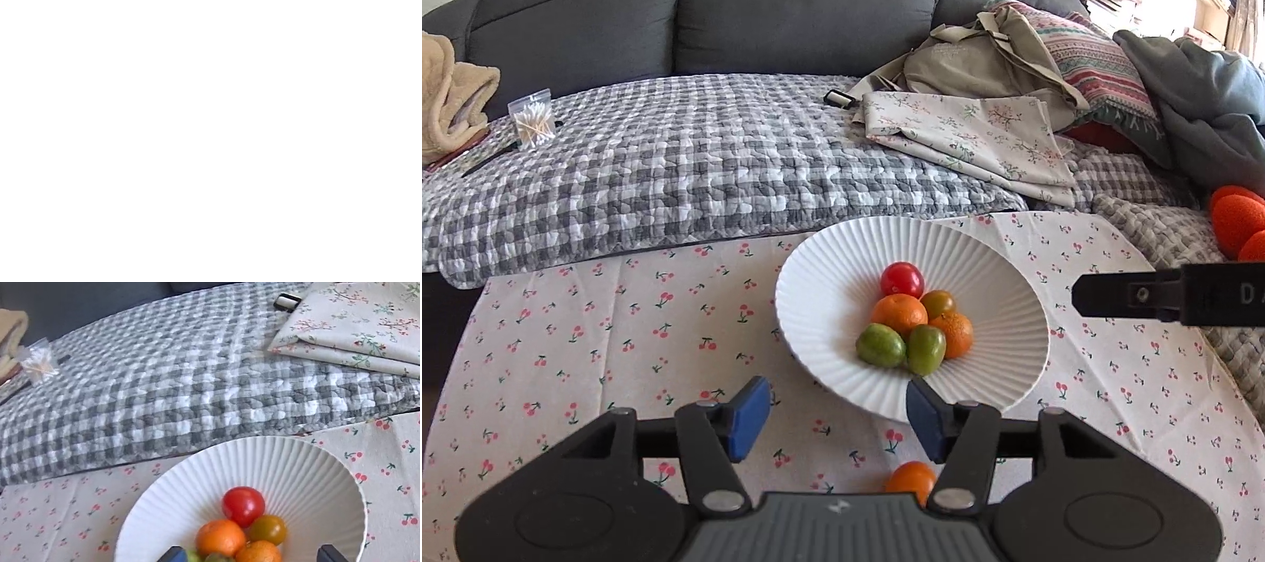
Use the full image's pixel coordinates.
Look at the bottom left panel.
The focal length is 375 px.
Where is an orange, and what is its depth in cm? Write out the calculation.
Location: (221, 537)
Edge pixels: (196, 537), (246, 539)
Span in the image = √((246 − 196)² + (539 − 537)²) = 50 px
Actual span ≈ 4.2 cm
Depth = focal length × actual span ÷ span in the image = 375 × 4.2 ÷ 50 = 31.5 cm
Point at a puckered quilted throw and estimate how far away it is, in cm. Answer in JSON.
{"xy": [162, 378], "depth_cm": 48.1}
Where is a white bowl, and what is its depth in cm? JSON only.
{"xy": [252, 463], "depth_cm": 36.2}
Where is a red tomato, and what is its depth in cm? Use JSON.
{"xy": [243, 506], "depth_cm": 31.9}
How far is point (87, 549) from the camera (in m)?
0.380
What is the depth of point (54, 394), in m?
0.552
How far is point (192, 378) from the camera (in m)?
0.469
